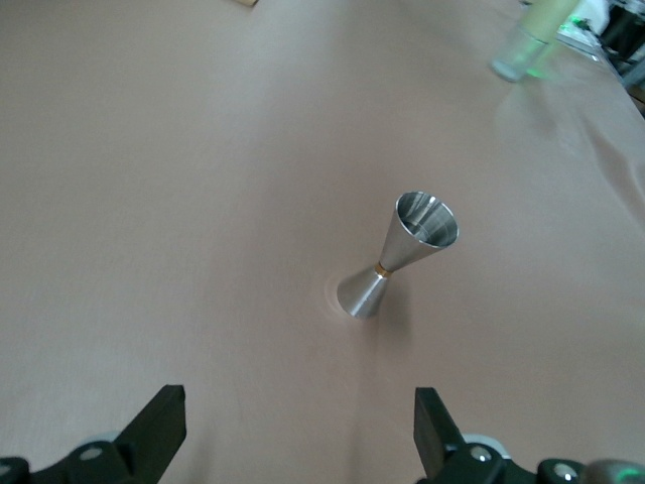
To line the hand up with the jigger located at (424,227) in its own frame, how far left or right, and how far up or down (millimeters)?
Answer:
Right 81mm / up 65mm.
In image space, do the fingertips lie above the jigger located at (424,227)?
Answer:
No.
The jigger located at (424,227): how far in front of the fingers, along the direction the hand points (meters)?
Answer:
0.123m.
